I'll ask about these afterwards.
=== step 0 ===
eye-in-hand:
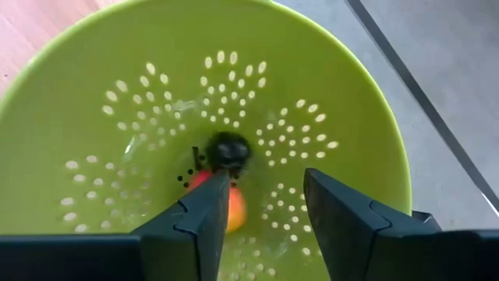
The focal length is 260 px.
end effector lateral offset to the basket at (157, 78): 2.2 inches to the left
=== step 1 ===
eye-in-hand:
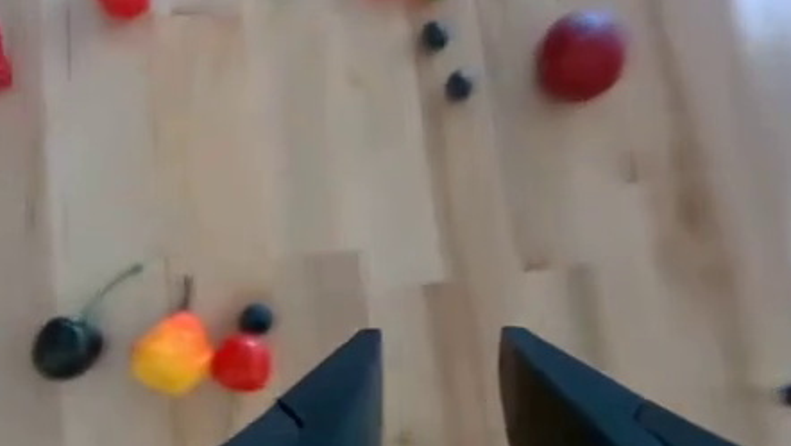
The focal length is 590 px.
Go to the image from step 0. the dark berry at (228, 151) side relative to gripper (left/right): left
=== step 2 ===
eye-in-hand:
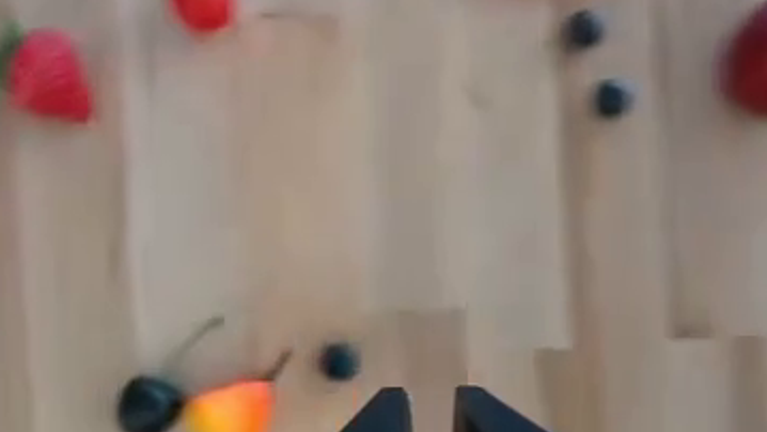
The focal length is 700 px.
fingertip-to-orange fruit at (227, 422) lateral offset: 2.6 inches to the left
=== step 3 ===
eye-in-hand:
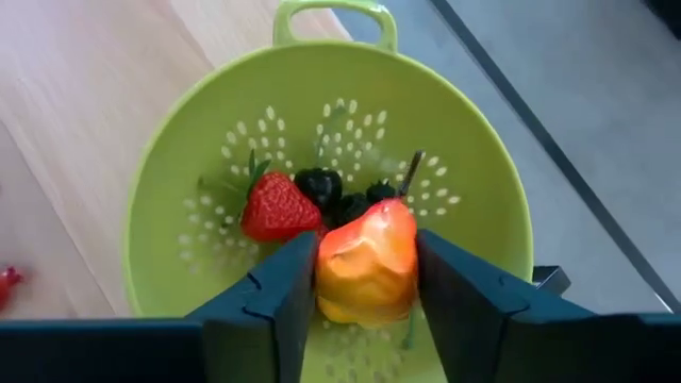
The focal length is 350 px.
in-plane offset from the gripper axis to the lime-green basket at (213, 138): 2.3 inches to the left / 1.1 inches up
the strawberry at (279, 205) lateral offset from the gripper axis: 1.4 inches to the left
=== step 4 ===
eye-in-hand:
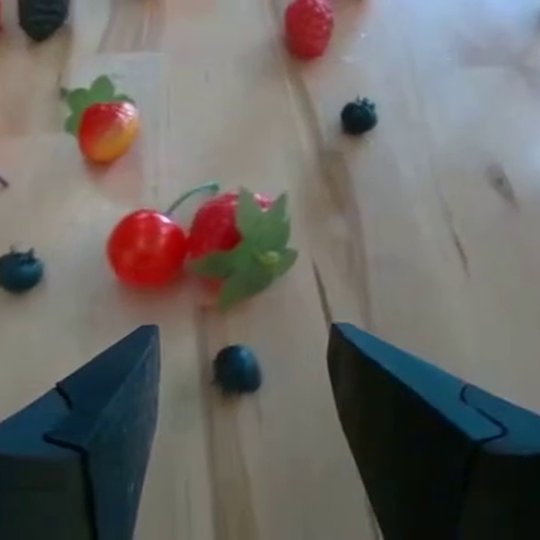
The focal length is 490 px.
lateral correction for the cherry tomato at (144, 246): left
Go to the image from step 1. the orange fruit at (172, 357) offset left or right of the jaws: 3.9 inches to the left
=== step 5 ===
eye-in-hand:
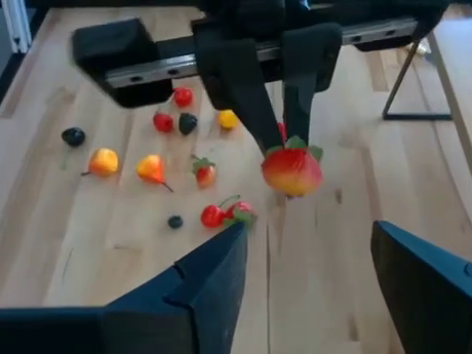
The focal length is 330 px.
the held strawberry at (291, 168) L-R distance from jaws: 0.3 inches to the left
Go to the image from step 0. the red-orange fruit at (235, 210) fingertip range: 1.8 inches
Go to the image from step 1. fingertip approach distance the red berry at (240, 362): 4.7 inches
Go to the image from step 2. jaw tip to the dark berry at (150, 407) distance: 7.2 inches
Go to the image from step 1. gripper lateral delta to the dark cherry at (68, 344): 5.4 inches to the left
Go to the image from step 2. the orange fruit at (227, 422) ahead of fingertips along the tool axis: 5.2 inches
